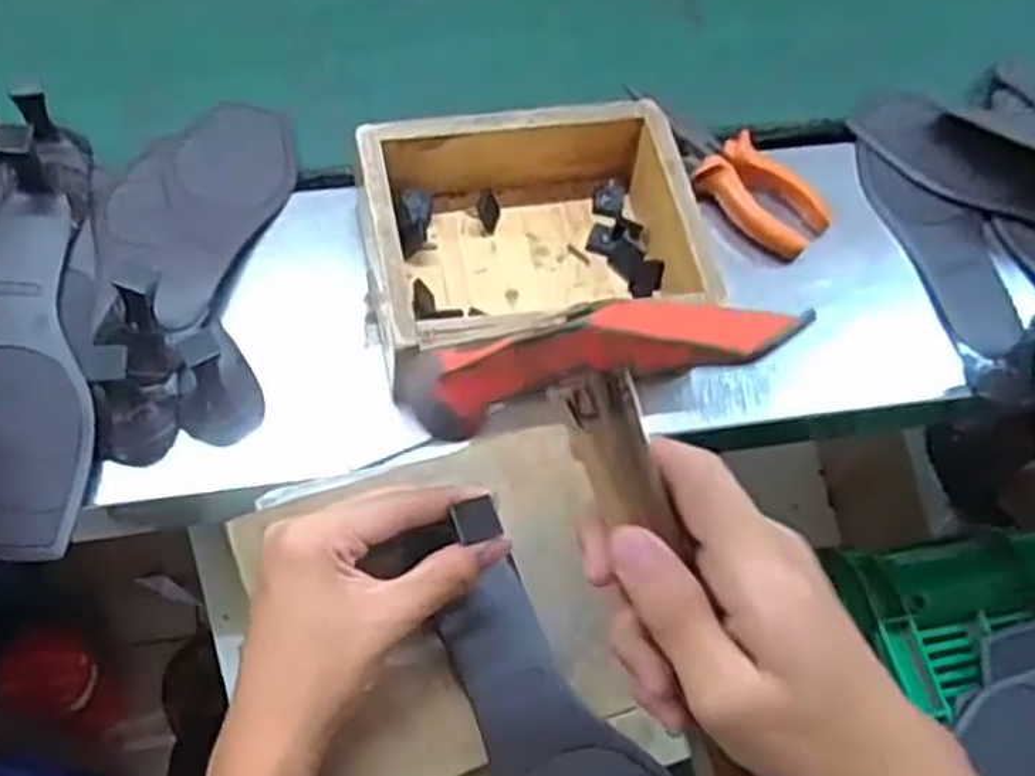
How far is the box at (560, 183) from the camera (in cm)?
49.7
